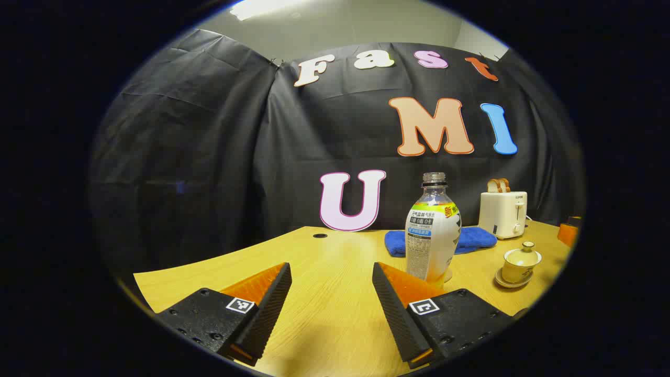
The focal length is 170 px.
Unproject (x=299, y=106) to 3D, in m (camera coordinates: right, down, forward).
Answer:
(-0.225, -0.592, 0.892)

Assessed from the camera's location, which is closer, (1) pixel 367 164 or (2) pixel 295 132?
(1) pixel 367 164

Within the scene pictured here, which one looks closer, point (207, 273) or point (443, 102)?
point (207, 273)

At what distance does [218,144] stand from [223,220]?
422 millimetres

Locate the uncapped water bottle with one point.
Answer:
[432,232]

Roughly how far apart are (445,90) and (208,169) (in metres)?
1.250

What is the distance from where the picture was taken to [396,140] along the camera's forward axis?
0.707 meters

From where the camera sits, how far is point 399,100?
2.160ft

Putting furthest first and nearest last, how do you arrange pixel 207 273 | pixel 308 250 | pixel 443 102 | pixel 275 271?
pixel 443 102 > pixel 308 250 > pixel 207 273 > pixel 275 271

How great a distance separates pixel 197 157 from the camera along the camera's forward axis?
1.822 feet

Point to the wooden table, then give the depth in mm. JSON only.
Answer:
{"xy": [325, 314], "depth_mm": 177}

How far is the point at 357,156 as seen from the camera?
2.591 ft

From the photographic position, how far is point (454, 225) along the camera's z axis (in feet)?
0.423

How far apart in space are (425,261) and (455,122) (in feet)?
2.588

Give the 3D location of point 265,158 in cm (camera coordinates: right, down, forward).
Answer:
(-38.8, -19.7, 84.0)

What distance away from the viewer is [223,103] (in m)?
0.636

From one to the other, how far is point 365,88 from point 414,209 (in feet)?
2.862

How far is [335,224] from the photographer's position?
2.494ft

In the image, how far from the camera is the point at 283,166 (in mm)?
870
